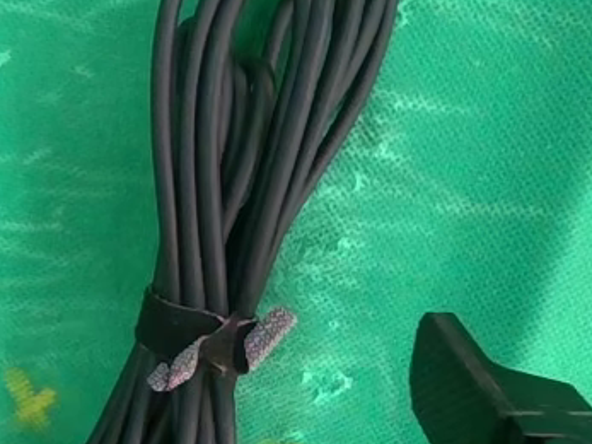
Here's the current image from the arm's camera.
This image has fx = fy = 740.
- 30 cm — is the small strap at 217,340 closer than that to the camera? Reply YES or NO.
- YES.
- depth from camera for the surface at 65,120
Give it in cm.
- 16.0 cm.
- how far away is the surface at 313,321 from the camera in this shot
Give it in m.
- 0.175 m.
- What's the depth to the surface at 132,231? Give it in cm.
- 16.6 cm.
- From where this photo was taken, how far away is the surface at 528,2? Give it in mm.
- 169 mm.
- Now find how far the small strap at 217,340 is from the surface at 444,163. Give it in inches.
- 2.5 in.
